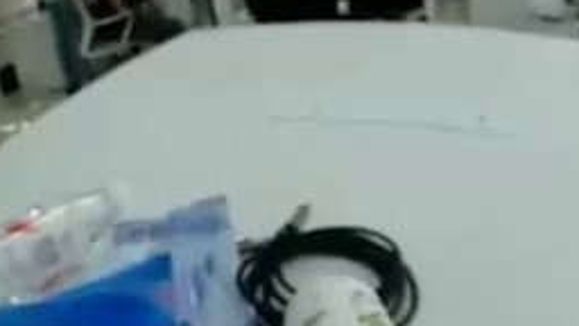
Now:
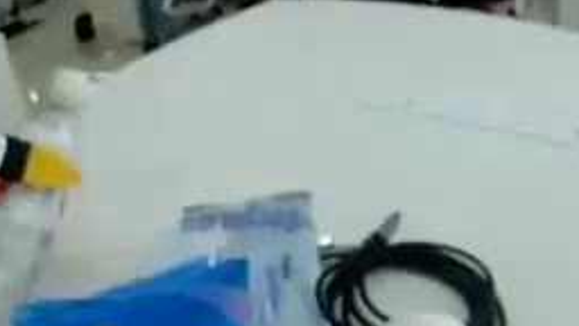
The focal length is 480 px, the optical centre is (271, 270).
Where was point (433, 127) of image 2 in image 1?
[339, 130]
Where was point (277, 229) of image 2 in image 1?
[198, 233]
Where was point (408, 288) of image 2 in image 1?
[322, 269]
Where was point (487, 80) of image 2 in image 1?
[391, 82]
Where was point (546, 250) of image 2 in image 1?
[451, 221]
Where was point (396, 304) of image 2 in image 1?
[313, 284]
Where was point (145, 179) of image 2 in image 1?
[77, 208]
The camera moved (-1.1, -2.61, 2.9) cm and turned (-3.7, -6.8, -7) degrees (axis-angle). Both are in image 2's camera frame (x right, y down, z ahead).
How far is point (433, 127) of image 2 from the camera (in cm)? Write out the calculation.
In image 1: (339, 130)
Lens distortion: too large to triangulate
Depth by eye ≈ 45.2 cm
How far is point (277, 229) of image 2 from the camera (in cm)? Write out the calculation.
In image 1: (198, 233)
Lens distortion: small
With the camera's turn undone = (198, 233) rotated by (3.7, 6.8, 7) degrees = (262, 197)
Disparity in y = 197 - 229 = -32 px
Pixels from centre = 197 - 270 = -73 px
Depth = (focal length · move down - pixels from centre · move ahead) / disparity = (480 · (-2.61) - (-73) · 2.9) / (-32) = (-1252.8 - (-211.7)) / (-32) = -1041.1 / (-32) = 32.5 cm
